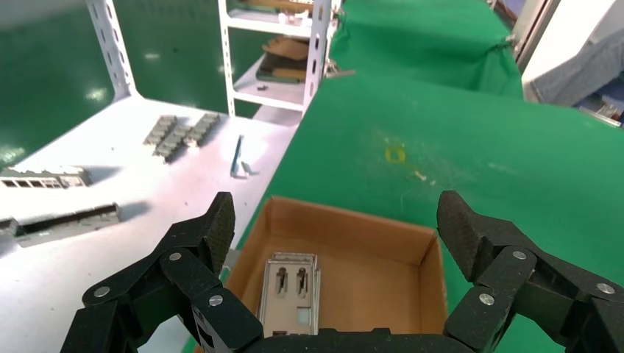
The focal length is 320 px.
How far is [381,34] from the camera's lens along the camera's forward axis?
3.544 feet

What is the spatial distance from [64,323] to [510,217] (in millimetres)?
561

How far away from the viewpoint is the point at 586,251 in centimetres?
39.0

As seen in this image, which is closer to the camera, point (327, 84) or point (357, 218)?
point (357, 218)

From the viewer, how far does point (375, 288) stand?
327 mm

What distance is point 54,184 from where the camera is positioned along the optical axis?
1.653 ft

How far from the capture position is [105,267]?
0.418 meters

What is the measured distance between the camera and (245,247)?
30.4cm

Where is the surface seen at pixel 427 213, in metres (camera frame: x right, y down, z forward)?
(0.147, 0.043, 0.412)

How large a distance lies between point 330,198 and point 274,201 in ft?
0.325

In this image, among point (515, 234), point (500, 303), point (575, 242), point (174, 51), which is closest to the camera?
point (500, 303)

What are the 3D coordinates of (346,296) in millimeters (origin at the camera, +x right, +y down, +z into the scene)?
(34, 116, 319)

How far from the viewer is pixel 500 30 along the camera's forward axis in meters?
1.064

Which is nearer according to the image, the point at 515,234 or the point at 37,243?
the point at 515,234

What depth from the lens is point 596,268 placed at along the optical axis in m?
0.373

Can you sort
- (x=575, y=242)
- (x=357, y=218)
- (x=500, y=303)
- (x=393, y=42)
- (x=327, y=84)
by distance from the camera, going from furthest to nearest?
1. (x=393, y=42)
2. (x=327, y=84)
3. (x=575, y=242)
4. (x=357, y=218)
5. (x=500, y=303)

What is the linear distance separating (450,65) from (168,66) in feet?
5.309

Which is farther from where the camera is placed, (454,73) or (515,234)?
(454,73)

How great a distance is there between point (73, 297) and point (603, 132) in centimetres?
91.1

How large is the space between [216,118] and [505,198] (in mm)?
556

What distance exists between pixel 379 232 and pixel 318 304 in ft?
0.311

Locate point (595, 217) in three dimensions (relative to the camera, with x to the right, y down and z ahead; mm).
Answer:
(387, 51, 434)

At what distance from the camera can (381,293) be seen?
32.4 centimetres
